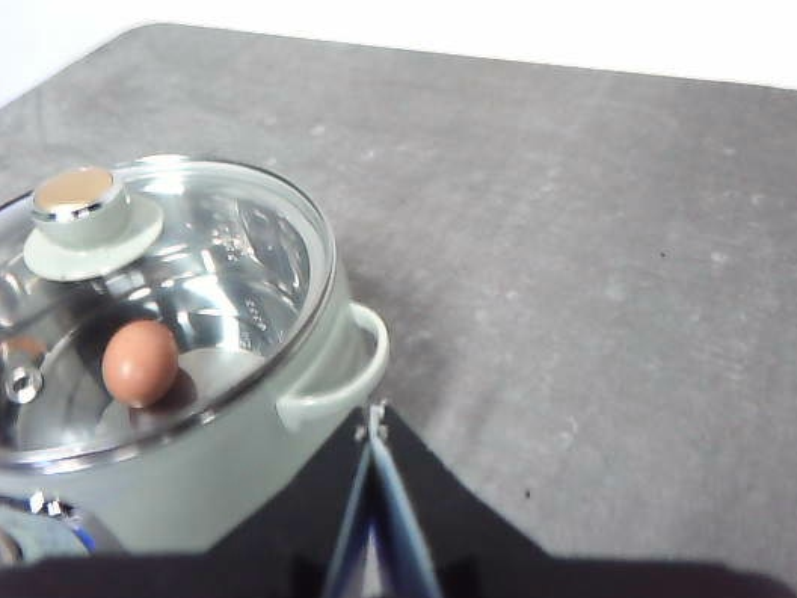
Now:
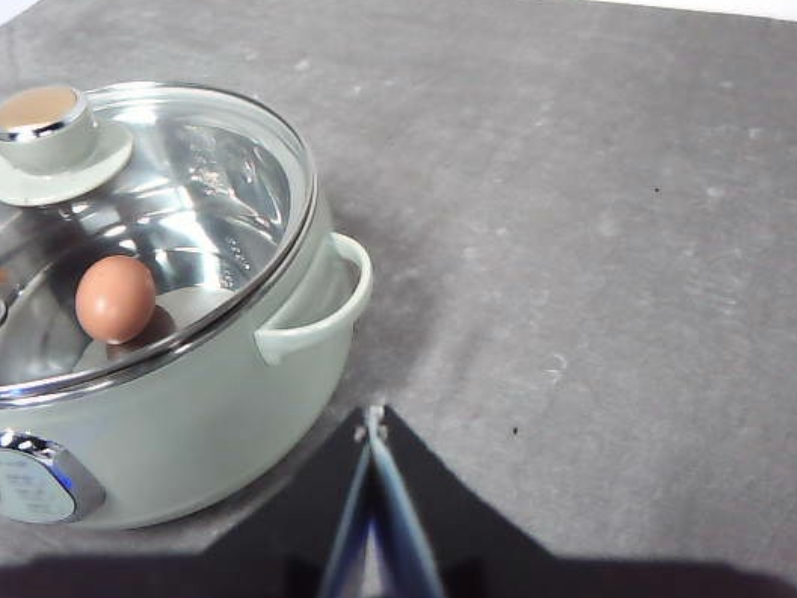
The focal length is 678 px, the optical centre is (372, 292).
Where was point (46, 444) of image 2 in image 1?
[73, 510]
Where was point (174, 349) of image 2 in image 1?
[199, 420]
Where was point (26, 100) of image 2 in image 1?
[64, 182]
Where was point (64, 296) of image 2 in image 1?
[88, 357]
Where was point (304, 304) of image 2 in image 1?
[324, 372]
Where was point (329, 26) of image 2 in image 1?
[344, 93]
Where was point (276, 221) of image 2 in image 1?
[295, 285]
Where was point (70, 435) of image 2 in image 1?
[96, 500]
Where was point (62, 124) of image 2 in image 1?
[99, 205]
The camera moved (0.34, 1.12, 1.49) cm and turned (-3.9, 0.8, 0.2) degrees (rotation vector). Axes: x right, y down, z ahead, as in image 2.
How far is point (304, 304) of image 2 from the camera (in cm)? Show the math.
Match in image 1: (324, 372)
Lens distortion: small
Without the rotation = (324, 372) rotated by (3.9, -0.8, -0.2) degrees = (315, 326)
Shift in y = 326 - 304 = 22 px
Pixels from centre = 326 - 292 = 34 px
Depth = (focal length * move down - pixels from centre * move ahead) / shift = (678 * 1.12 - 34 * 1.49) / 22 = (759.36 - 50.66) / 22 = 708.7 / 22 = 32.2 cm
